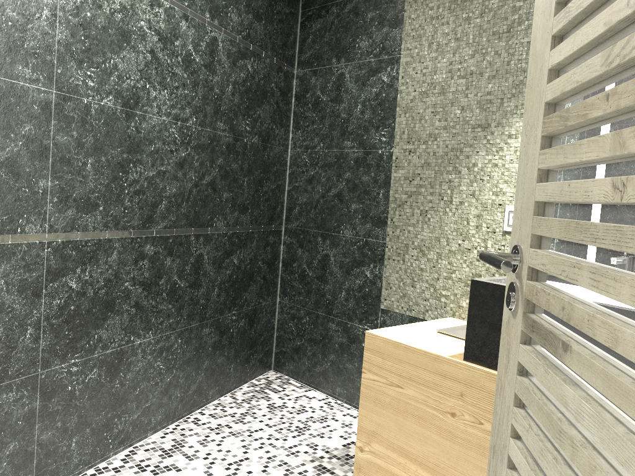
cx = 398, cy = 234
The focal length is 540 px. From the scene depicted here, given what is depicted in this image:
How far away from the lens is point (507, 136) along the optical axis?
2710 mm

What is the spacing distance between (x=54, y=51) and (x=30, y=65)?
12 cm

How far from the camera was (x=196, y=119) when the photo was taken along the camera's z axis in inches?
114

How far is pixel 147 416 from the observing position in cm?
276

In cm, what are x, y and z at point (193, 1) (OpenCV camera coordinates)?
(-105, -119, 277)

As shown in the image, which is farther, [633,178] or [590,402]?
[590,402]

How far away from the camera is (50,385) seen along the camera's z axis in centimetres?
219

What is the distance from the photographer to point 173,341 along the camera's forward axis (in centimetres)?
290

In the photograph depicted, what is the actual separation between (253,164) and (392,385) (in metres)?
1.83

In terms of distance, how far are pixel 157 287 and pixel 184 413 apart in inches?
31.9

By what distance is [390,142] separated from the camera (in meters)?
3.25

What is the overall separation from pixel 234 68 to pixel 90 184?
1.22 metres

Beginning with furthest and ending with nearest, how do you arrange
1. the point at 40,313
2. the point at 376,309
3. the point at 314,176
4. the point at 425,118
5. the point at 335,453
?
the point at 314,176
the point at 376,309
the point at 425,118
the point at 335,453
the point at 40,313

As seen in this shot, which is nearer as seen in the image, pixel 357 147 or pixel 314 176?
pixel 357 147

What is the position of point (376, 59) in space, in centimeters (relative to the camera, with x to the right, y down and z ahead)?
(-13, -108, 334)

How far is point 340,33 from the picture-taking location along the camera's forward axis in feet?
11.7

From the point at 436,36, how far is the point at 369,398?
1.97 metres

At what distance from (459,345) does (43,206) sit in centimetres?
175

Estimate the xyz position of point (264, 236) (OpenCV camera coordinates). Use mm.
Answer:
(-920, 17, 3712)

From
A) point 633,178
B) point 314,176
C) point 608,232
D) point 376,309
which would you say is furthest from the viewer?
point 314,176

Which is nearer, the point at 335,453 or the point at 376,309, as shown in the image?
the point at 335,453

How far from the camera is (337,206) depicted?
3.57 metres

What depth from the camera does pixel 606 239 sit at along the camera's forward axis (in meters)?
0.76
